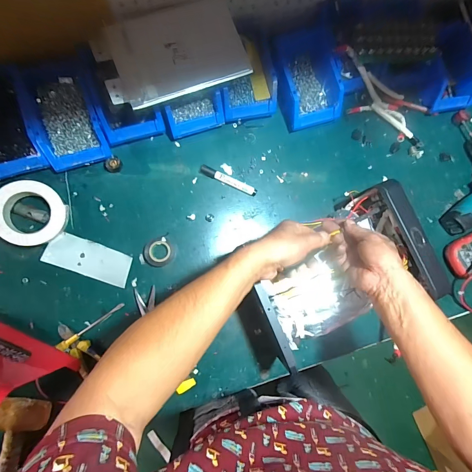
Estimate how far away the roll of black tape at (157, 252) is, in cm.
60.9
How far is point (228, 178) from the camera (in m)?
0.642
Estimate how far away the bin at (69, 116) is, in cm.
59.1
